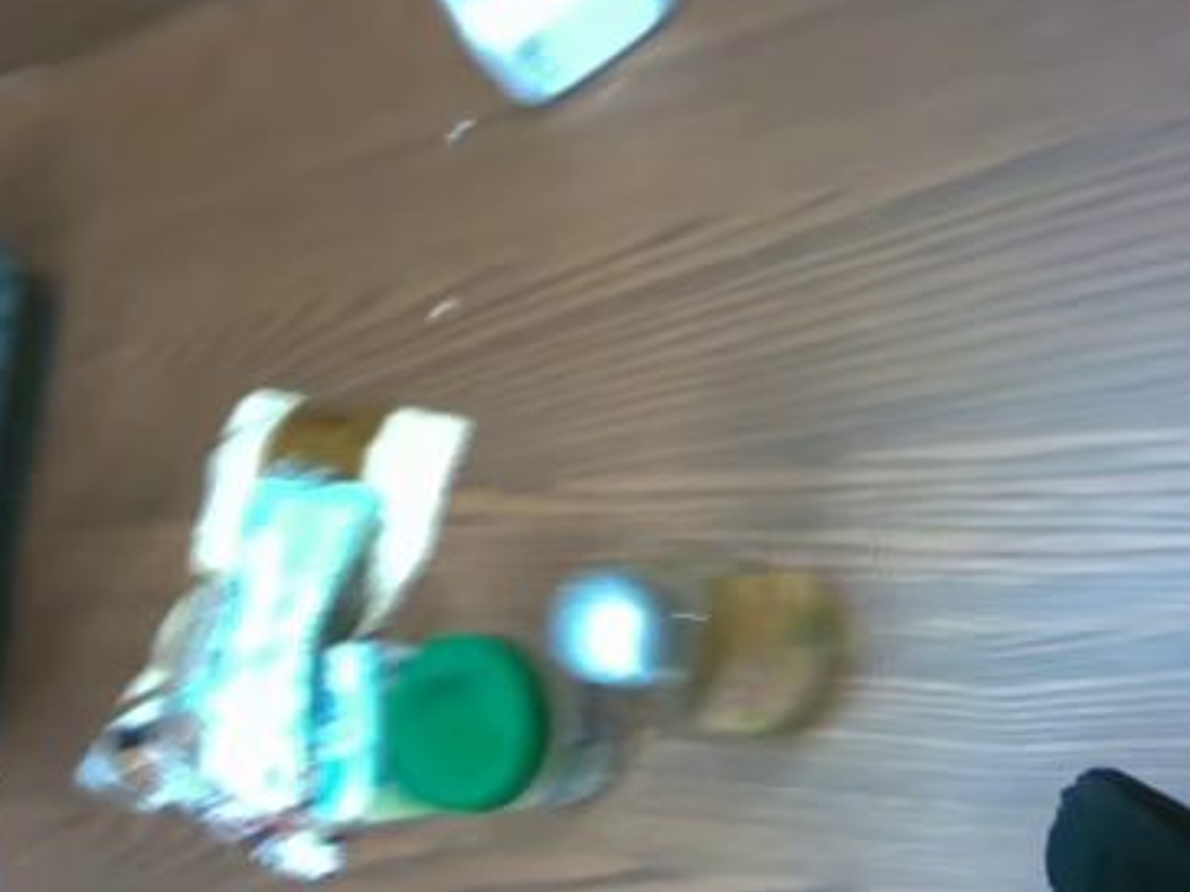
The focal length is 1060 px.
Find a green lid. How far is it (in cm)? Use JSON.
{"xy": [465, 707], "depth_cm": 39.5}
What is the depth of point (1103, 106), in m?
0.42
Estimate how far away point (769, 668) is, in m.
0.35
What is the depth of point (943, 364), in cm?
42.3
